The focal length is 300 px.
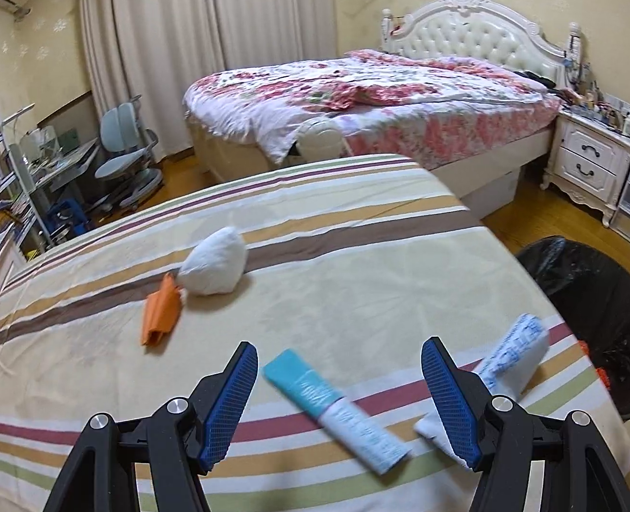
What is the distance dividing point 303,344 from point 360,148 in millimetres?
556

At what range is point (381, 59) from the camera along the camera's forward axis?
1910 mm

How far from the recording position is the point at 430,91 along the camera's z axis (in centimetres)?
77.0

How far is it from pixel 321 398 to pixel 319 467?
37 millimetres

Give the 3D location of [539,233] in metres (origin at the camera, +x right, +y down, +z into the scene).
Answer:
(1.094, -0.128, 1.135)

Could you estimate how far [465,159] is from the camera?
879 mm

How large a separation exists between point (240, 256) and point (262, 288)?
0.097 ft

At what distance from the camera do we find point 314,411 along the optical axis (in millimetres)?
136

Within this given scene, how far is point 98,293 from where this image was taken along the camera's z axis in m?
0.25

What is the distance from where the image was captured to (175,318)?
20.6cm

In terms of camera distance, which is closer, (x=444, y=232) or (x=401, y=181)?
(x=444, y=232)

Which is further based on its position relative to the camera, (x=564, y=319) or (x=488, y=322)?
(x=564, y=319)

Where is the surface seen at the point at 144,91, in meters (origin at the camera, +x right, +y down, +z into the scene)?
(-1.529, -1.462, 1.973)

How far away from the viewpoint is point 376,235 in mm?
251

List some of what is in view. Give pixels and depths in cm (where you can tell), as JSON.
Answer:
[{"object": "white nightstand", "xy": [589, 165]}, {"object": "orange scrap", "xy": [161, 312], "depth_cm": 19.2}, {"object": "striped cloth-covered table", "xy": [345, 257], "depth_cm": 23.5}, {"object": "white wad", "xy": [215, 262], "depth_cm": 20.7}, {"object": "floral quilt", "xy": [373, 93], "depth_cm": 68.4}]

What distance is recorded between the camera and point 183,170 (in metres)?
2.31

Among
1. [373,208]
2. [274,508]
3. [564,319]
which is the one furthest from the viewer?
[564,319]

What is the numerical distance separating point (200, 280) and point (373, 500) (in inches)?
7.16
